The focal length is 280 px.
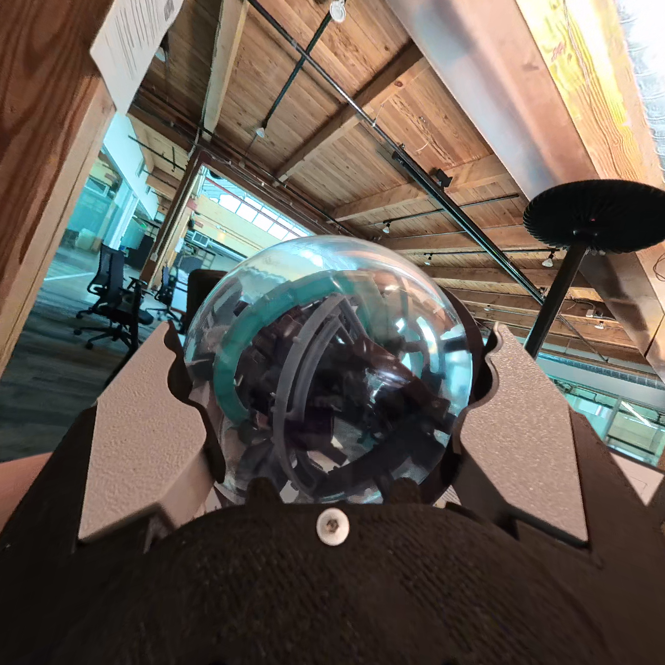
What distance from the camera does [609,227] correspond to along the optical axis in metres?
0.924

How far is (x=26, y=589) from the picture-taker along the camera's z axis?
4.5cm

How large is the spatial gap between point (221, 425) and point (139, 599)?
0.270 feet

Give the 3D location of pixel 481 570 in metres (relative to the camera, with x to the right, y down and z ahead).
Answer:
(0.024, 0.038, 0.045)

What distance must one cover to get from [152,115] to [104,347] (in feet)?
12.060

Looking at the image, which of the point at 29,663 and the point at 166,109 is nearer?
the point at 29,663

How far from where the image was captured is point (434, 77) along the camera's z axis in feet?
7.652

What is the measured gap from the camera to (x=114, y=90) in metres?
0.652

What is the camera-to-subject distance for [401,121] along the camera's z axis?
9.560 ft

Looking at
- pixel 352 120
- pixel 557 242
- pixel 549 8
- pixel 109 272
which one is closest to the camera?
pixel 557 242

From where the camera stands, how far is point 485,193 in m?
3.376

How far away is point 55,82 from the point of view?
0.548 metres

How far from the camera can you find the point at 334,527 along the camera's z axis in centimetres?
5.2

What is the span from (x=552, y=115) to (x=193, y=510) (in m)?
2.474

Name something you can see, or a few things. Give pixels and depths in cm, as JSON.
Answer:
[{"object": "maze ball", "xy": [327, 367], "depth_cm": 11.8}]

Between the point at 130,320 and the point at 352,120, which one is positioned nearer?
the point at 352,120

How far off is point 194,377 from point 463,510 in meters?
0.112

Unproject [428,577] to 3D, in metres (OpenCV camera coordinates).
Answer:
(0.015, 0.039, 0.044)
